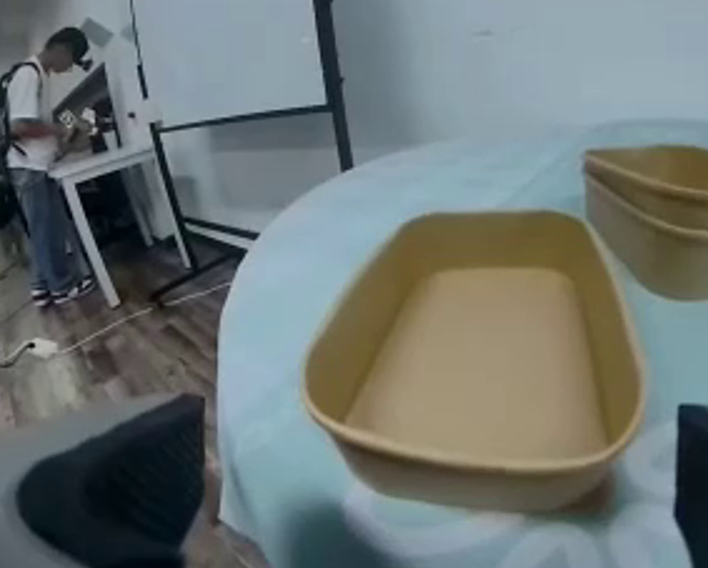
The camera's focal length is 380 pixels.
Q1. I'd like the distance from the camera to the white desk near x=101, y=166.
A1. 1786 mm

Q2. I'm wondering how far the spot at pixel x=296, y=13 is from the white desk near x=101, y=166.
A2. 1501 mm

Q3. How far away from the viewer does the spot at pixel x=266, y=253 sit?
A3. 355 mm

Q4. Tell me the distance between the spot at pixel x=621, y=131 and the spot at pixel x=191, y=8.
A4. 1411 mm

